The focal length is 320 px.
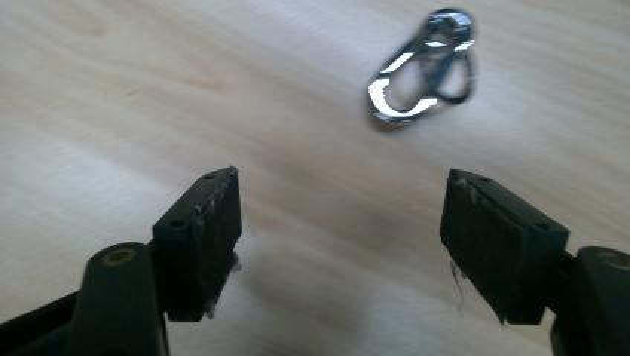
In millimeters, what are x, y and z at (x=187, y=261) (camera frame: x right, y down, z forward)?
(-26, 17, 67)

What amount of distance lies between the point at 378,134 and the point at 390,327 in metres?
0.076

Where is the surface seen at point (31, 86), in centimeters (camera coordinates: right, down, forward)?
(-10.6, -3.4, 12.0)

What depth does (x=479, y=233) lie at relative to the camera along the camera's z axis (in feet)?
0.265

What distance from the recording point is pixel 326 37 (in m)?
0.123

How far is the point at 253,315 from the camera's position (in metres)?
0.126

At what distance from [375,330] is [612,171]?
0.114 meters

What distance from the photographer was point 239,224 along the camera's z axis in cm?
12.0

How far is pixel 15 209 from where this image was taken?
0.121 meters

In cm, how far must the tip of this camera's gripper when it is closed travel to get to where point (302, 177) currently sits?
1.9

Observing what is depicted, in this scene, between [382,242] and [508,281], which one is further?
[382,242]

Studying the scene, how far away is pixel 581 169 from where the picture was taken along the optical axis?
0.419ft

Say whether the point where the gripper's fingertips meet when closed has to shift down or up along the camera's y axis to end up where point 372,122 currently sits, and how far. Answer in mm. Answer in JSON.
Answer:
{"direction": "up", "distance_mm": 28}

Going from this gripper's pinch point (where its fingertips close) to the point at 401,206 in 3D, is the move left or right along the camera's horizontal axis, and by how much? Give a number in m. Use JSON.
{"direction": "right", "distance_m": 0.025}

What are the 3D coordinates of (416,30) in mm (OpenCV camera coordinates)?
(39, -57, 124)

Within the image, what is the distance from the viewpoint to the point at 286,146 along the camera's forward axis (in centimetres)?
12.4

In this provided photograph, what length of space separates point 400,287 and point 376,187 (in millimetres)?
41

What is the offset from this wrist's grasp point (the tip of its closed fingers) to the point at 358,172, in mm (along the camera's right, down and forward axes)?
(8, -8, 12)

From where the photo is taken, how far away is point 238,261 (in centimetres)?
12.4

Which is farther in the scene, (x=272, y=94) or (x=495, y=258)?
(x=272, y=94)

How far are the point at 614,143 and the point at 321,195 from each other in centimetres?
11.8

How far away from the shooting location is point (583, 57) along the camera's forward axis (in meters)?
0.126

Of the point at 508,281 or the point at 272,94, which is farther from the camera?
the point at 272,94

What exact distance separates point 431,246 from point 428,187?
0.023 m

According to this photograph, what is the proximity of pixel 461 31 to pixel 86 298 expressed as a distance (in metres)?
0.139
